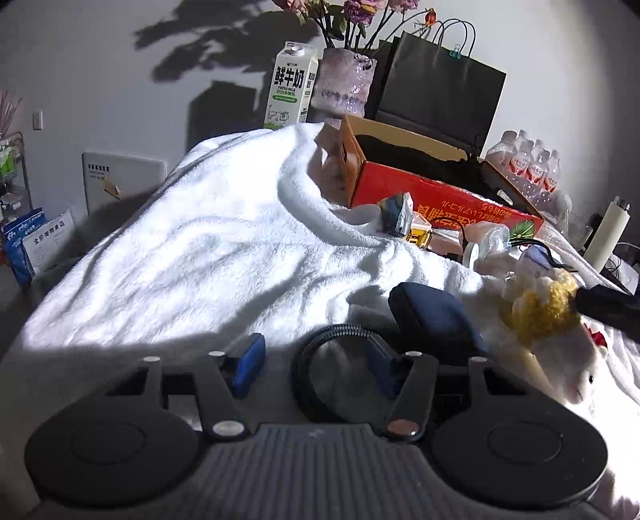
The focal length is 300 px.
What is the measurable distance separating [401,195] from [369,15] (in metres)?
0.40

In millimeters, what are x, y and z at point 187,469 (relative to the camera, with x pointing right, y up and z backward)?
(-25, -39, -44)

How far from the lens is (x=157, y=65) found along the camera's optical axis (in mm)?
631

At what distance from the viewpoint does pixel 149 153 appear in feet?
2.60

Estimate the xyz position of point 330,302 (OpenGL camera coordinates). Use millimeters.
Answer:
(9, -23, -197)

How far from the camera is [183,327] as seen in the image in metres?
0.17

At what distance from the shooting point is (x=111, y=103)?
2.297ft

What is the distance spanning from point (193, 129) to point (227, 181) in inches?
23.02

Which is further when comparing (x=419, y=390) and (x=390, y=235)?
(x=390, y=235)

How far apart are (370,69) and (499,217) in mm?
405

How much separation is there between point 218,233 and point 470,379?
0.23 meters

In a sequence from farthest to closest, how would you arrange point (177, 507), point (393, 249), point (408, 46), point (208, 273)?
point (408, 46) → point (393, 249) → point (208, 273) → point (177, 507)

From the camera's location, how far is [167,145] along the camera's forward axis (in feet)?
2.54

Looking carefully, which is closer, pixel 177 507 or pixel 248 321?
pixel 177 507

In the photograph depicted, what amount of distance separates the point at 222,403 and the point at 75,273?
19.9cm

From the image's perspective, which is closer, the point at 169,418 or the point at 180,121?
the point at 169,418

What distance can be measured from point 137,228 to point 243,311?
0.393 ft

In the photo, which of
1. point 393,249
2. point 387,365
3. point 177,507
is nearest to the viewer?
point 177,507

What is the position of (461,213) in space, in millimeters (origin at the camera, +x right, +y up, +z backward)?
(194, 73, -368)

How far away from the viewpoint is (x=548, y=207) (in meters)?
0.64

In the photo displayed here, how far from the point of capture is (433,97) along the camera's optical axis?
1.718ft

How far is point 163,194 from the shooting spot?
265 mm

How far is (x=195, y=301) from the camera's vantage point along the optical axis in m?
0.19
